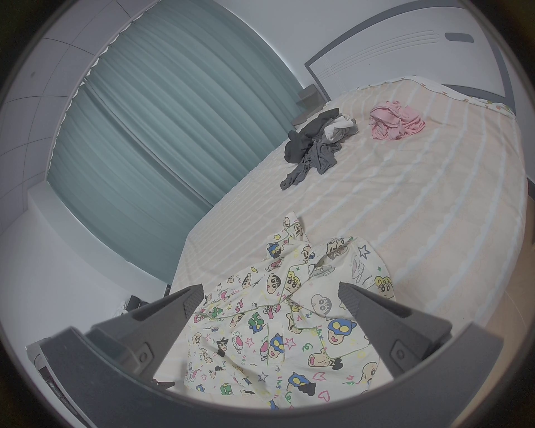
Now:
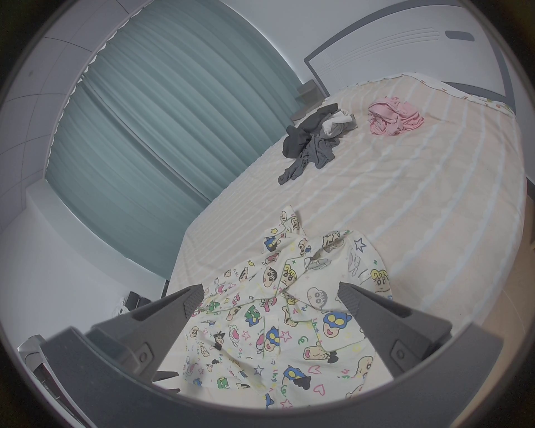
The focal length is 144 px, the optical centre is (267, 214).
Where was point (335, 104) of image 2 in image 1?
[337, 109]
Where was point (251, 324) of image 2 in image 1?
[254, 331]
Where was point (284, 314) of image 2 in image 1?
[288, 321]
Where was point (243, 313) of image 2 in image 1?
[247, 320]
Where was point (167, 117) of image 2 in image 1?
[169, 121]
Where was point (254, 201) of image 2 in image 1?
[256, 206]
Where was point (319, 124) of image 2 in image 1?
[320, 129]
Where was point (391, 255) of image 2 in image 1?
[394, 262]
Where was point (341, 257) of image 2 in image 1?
[345, 264]
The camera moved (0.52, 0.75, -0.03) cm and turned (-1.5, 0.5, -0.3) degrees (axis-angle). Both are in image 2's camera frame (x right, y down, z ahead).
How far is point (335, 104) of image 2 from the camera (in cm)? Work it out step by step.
Same point in image 1: (337, 109)
Lens distortion: too large to triangulate
Estimated depth ≈ 52.1 cm
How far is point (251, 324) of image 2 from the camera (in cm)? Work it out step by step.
Same point in image 1: (254, 331)
Lens distortion: too large to triangulate
Estimated depth ≈ 29.0 cm
